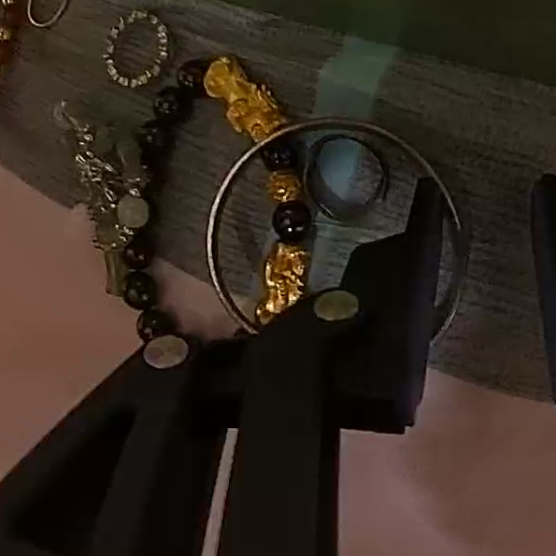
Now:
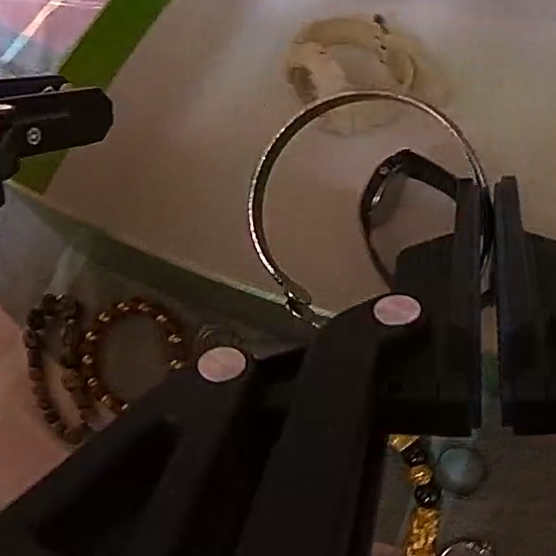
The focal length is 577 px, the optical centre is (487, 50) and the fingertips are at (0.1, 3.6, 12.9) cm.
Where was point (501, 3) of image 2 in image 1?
out of view
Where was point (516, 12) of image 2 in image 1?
out of view
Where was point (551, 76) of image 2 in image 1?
out of view
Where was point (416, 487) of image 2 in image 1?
[276, 208]
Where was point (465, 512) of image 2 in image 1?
[351, 241]
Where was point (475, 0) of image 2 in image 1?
out of view
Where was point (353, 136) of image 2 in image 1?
out of view
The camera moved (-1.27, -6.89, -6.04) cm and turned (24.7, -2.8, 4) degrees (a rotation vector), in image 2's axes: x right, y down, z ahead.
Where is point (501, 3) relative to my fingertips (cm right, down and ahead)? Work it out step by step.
In image 1: out of view, so can't triangulate
Depth: about 31.3 cm
Right of the camera = (x - centre x) * depth / focal length = (501 - 487) * 31.3 / 577 = 0.8 cm
Down from the camera = (y - centre y) * depth / focal length = (3 - 50) * 31.3 / 577 = -2.5 cm
Offset = (right, down, depth) - fingertips = (0.8, -2.5, 31.3) - (0.1, 3.6, 12.9) = (0.7, -6.1, 18.4) cm
Between the fingers? no
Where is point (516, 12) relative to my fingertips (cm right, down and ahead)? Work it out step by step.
In image 1: out of view, so can't triangulate
Depth: about 31.5 cm
Right of the camera = (x - centre x) * depth / focal length = (516 - 487) * 31.5 / 577 = 1.6 cm
Down from the camera = (y - centre y) * depth / focal length = (12 - 50) * 31.5 / 577 = -2.1 cm
Offset = (right, down, depth) - fingertips = (1.6, -2.1, 31.5) - (0.1, 3.6, 12.9) = (1.5, -5.7, 18.6) cm
Between the fingers? no
